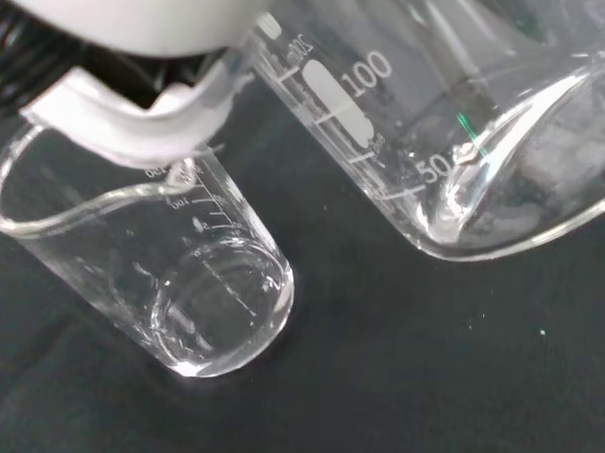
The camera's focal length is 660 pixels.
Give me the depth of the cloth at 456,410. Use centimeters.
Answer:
20.9 cm
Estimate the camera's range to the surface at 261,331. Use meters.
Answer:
0.251 m
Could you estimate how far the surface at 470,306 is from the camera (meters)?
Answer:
0.232 m
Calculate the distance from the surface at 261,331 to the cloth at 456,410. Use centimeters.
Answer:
7.9 cm
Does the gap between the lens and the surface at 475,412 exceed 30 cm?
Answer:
no
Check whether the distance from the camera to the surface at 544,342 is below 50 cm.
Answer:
yes
